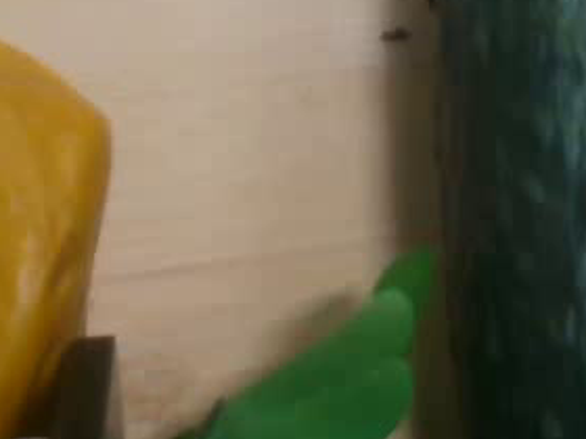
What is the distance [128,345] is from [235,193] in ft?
0.11

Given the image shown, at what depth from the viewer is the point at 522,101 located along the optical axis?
0.674 feet

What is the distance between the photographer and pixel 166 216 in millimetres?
233

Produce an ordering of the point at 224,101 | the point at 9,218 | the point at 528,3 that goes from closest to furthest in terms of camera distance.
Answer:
the point at 9,218 → the point at 528,3 → the point at 224,101

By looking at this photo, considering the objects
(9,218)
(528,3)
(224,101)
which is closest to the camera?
(9,218)

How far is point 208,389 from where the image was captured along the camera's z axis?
22.8 cm

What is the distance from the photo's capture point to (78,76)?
0.771 feet

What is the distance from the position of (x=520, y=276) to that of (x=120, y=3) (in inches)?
3.65

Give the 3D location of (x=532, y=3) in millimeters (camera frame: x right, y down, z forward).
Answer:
(38, -35, 208)

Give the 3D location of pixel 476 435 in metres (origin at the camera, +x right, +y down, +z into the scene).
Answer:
(0.028, 0.034, 0.206)

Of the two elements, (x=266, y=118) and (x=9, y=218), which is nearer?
(x=9, y=218)

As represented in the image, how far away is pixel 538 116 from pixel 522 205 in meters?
0.01

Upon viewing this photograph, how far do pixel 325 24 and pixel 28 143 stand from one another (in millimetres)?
80

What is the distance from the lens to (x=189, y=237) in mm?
233

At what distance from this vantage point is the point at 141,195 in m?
0.23

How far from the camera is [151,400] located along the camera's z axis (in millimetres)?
226

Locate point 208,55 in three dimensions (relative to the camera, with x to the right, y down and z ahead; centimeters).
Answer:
(-1.6, -3.1, 24.0)

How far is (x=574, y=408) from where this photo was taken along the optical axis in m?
0.19

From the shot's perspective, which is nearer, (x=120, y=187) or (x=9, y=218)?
(x=9, y=218)

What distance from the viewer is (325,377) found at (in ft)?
0.65

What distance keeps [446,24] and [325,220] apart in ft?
0.14
